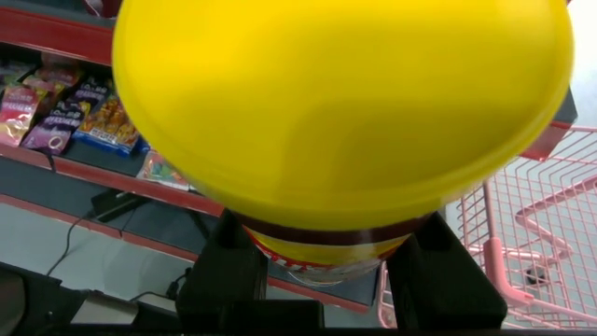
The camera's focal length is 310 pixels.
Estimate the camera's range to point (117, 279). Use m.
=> 1.078m.
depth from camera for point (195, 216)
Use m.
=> Around 1.071m.
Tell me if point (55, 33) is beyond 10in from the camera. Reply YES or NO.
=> YES.
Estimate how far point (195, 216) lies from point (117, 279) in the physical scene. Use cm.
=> I get 35.7cm.
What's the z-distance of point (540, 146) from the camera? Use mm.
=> I'd estimate 293mm.
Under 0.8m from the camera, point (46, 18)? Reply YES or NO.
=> YES.
